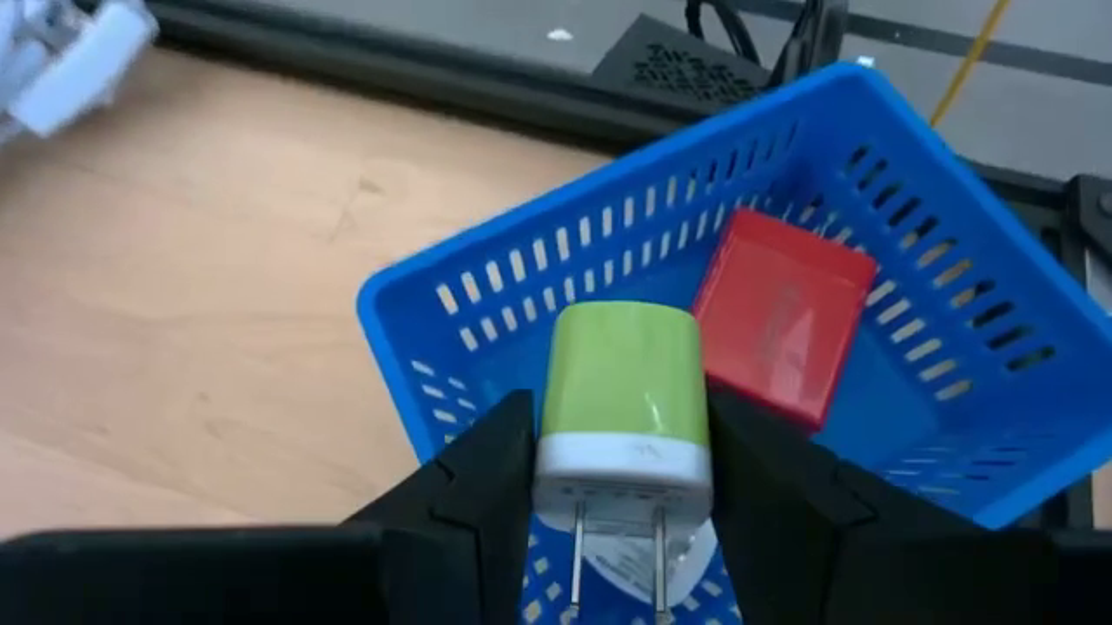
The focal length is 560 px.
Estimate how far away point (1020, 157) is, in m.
1.166
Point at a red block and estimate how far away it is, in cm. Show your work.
Pixel: (784, 341)
Edge pixels: (701, 288), (848, 345)
Size in pixels = √((848 - 701)² + (345 - 288)²) = 158 px
True size ≈ 4.3 cm
Depth = focal length × true size / size in pixels = 560 × 4.3 / 158 = 15.2 cm
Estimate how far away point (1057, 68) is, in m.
1.246
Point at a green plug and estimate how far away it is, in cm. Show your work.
Pixel: (628, 412)
Edge pixels: (540, 448), (710, 460)
Size in pixels = √((710 - 540)² + (460 - 448)²) = 170 px
True size ≈ 2.6 cm
Depth = focal length × true size / size in pixels = 560 × 2.6 / 170 = 8.6 cm
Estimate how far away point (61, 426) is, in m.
0.181
